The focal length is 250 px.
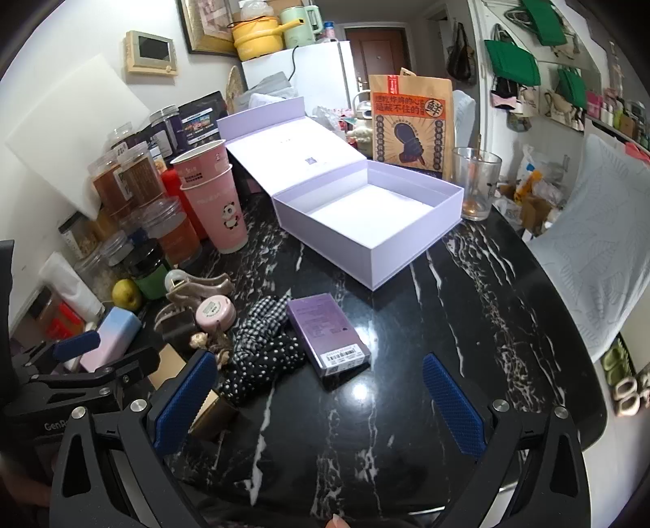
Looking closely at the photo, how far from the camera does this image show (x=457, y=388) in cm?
7.7

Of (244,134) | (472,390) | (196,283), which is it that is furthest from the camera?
(244,134)

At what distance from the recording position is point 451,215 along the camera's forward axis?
1.094 feet

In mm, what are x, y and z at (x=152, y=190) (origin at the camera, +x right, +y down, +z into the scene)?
(-280, -145, 332)

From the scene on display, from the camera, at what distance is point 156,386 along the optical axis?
19.1 centimetres

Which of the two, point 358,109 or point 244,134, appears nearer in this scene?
point 244,134

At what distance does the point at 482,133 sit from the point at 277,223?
6.665ft

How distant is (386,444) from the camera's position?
16.5cm

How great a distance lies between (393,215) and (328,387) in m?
0.296

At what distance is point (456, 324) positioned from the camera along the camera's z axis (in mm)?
234

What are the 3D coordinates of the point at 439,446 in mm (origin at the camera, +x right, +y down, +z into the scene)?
(97, 137, 152)

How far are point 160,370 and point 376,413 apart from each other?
0.696ft

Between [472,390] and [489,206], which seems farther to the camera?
[489,206]

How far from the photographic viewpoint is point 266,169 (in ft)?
1.395

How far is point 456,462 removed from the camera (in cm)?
13.7

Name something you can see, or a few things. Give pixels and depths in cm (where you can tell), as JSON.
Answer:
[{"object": "paper bag", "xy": [410, 122], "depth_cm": 37.2}, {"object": "lavender box", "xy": [366, 211], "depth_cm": 41.8}, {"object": "scrunchies", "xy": [268, 345], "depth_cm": 23.0}, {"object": "purple carton", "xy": [329, 335], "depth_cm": 22.8}, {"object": "cushioned chair", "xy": [589, 252]}, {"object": "glass", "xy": [475, 183]}]

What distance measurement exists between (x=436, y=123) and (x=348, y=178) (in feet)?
0.677

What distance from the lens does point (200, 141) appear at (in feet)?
1.450
